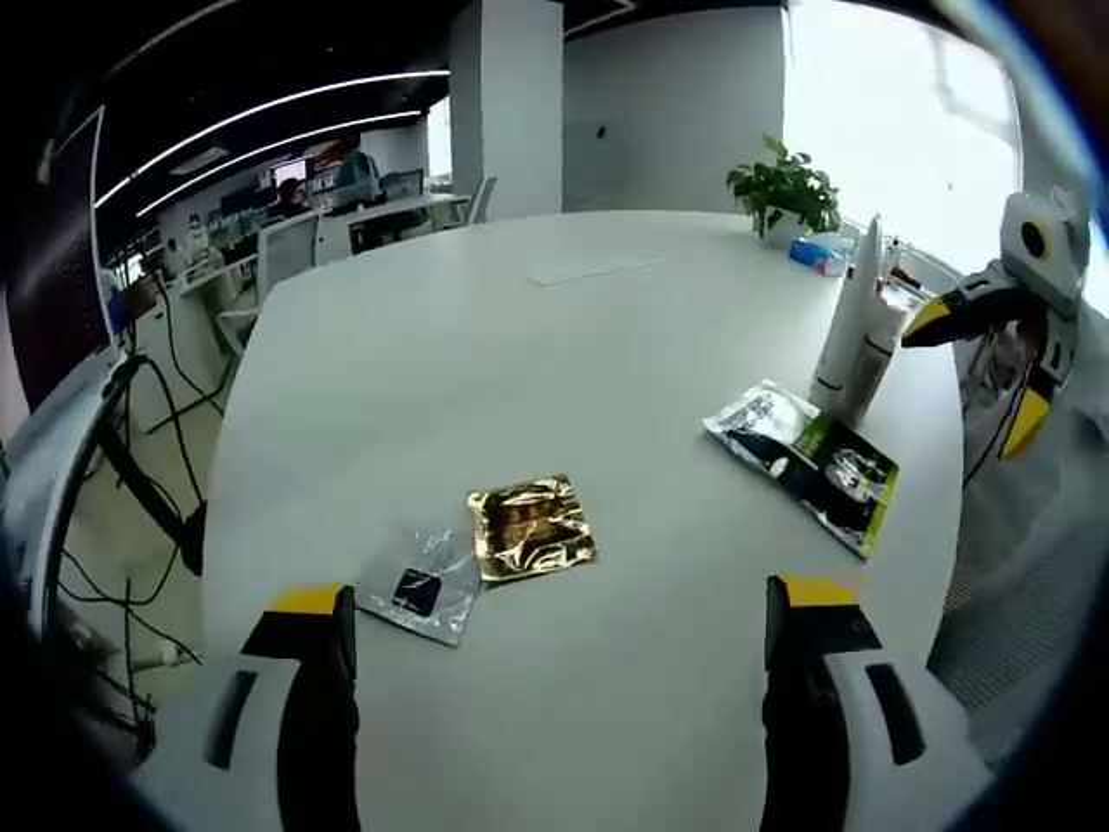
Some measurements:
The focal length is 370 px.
### Compared to 0.1 metres, is the gold sachet at 529,529 wider? Format: JSON
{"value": false}

### I need the actual distance from the white table at 520,349 to the tall white tube at 853,330, not the on-screen one. (in m) Format: JSON
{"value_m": 0.305}

### So which is further, the tall white tube at 853,330 or the potted plant at 784,186? Format: JSON
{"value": "potted plant"}

